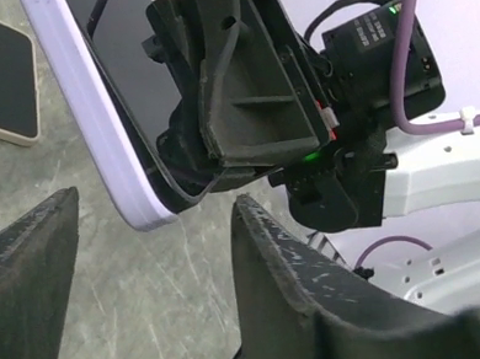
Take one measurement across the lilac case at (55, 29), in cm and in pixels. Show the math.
Real size ≈ 1.1 cm
Edges: (38, 38), (75, 19)
Size in pixels = √((75 − 38)² + (38 − 19)²) = 42 px
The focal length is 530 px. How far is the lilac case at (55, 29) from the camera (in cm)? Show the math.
Depth = focal length × real size ÷ size in pixels = 530 × 1.1 ÷ 42 = 13.9 cm
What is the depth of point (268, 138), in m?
0.220
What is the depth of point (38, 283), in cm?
10.4
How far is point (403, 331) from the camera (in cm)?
4.3
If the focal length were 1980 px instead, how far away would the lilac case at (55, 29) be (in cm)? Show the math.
Depth = focal length × real size ÷ size in pixels = 1980 × 1.1 ÷ 42 = 51.9 cm
